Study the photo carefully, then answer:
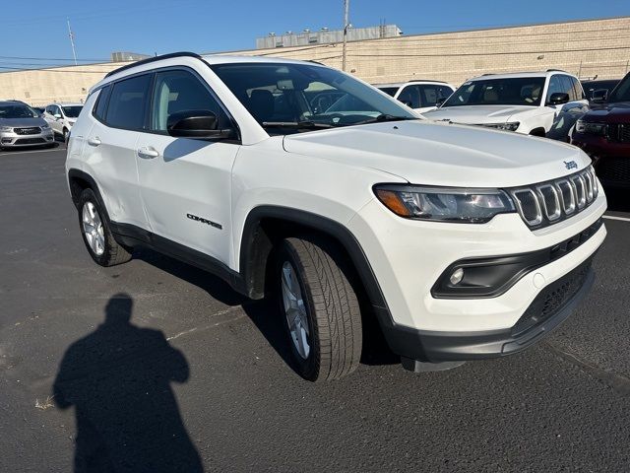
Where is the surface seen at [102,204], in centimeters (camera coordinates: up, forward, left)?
(29, 434, 190)

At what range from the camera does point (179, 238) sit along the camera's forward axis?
3.42 metres

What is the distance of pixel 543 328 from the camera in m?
2.26

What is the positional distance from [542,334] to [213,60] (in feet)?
8.61

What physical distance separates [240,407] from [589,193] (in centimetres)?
222

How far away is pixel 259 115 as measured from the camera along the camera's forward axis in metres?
2.88

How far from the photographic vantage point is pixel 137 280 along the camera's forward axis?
4461mm

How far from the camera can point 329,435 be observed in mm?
2363

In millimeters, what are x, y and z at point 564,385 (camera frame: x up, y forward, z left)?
(-816, 2650, -1365)

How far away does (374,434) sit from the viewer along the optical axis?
2357mm

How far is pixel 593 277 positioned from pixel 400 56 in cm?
5076

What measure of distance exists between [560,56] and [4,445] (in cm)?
4946

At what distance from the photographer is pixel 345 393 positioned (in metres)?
2.67

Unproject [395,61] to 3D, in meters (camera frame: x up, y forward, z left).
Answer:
(18.02, 49.97, -8.28)

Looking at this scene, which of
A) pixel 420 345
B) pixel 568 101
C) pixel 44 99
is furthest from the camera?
pixel 44 99

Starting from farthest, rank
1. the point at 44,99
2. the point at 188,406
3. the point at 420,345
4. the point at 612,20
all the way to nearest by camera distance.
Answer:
1. the point at 44,99
2. the point at 612,20
3. the point at 188,406
4. the point at 420,345

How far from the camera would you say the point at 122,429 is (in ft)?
8.01

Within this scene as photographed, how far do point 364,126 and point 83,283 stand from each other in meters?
3.09

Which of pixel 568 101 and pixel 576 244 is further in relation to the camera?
pixel 568 101

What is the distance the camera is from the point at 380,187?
2.10m

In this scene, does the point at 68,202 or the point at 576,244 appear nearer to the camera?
the point at 576,244

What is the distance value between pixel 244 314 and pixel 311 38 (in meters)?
71.0
